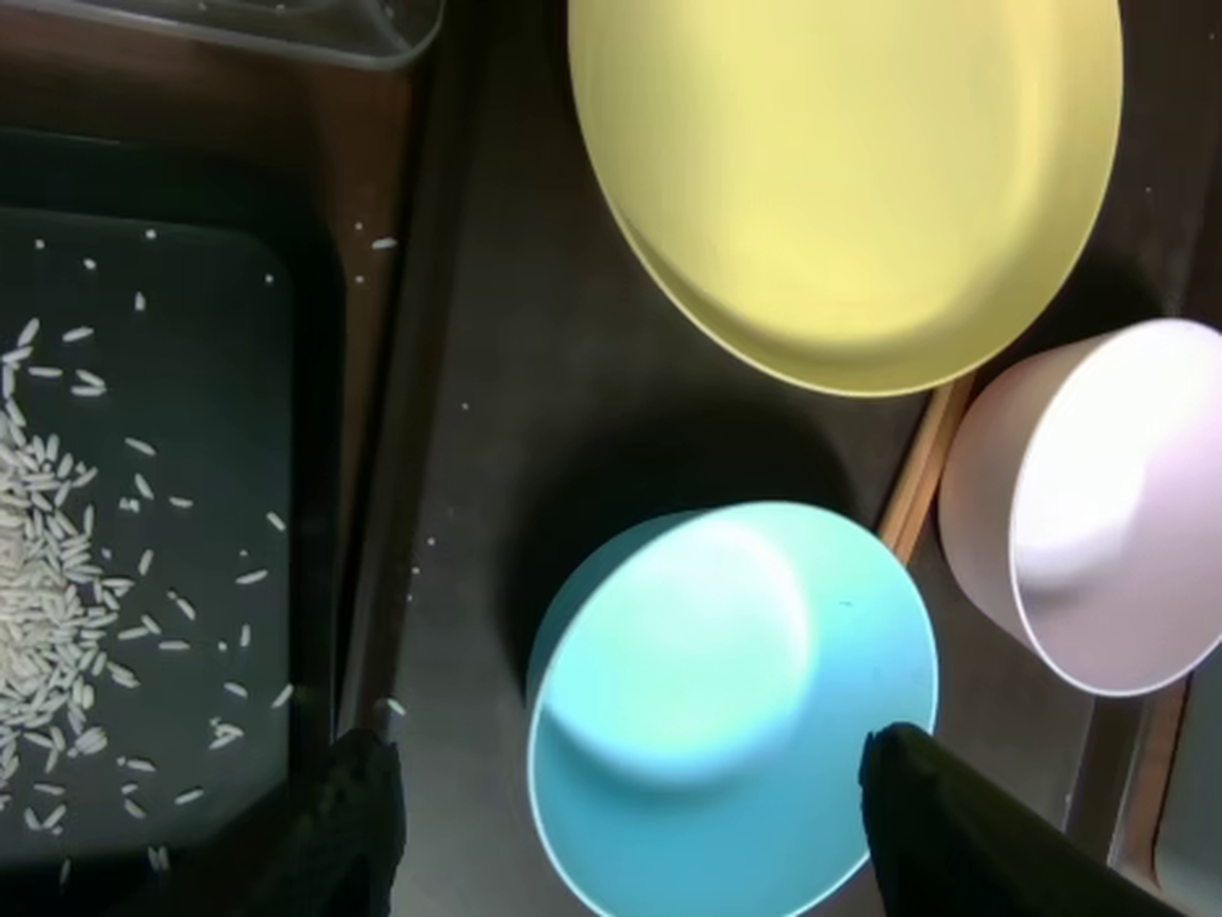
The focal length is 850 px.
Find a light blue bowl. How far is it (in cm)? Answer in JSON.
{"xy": [733, 649], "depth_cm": 26.7}
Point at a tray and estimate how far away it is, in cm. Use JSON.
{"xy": [217, 363], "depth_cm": 20.4}
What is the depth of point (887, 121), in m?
0.26
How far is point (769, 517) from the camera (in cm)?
22.9
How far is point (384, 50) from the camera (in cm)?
20.7
